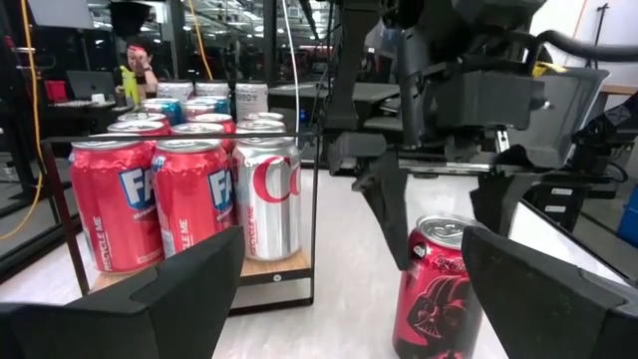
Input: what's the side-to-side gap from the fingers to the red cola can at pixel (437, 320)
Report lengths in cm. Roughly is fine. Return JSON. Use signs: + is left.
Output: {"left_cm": -7}
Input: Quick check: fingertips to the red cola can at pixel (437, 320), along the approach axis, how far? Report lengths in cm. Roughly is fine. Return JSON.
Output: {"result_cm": 9}
